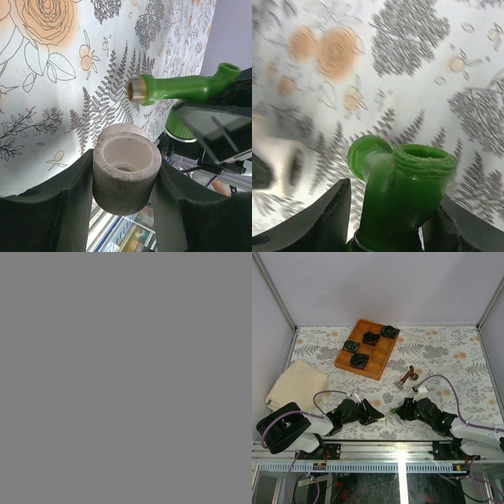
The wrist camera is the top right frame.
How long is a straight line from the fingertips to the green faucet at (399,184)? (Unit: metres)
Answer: About 0.049 m.
